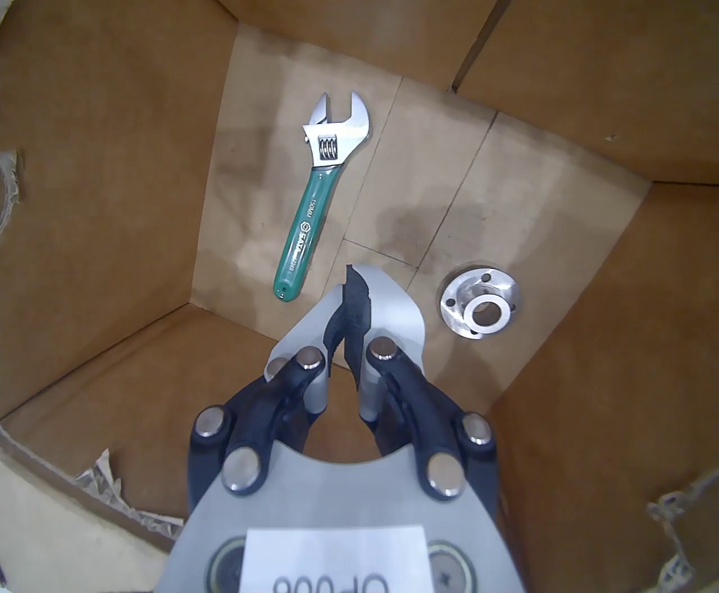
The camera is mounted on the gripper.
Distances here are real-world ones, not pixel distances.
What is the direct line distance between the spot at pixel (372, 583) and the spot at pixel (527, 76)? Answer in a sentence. It's about 17.7 centimeters.
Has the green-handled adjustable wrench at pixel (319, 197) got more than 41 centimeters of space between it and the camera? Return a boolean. False
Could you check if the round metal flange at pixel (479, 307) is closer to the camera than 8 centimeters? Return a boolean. False
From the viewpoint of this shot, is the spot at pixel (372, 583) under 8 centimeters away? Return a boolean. True
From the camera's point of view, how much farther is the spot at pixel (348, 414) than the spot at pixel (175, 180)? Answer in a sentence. The spot at pixel (348, 414) is 3.0 centimeters farther back.
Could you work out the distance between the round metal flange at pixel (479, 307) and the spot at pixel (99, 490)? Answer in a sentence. They're about 23.4 centimeters apart.
